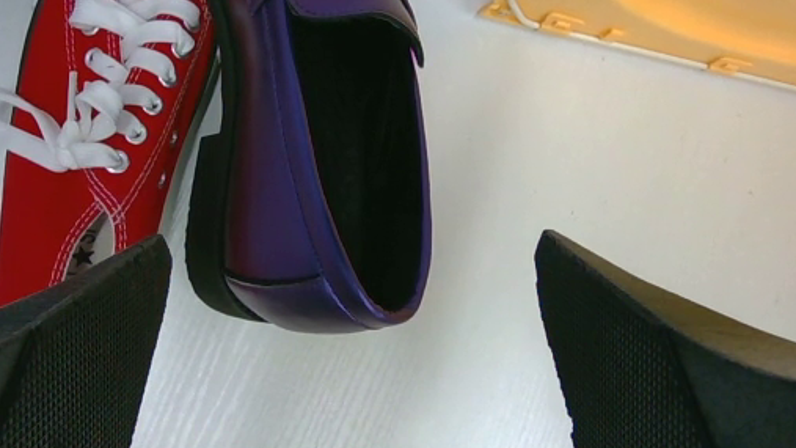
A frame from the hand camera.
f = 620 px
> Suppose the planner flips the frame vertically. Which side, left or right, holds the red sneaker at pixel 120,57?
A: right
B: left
B
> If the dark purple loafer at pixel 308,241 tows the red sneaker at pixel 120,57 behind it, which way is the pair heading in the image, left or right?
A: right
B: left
A
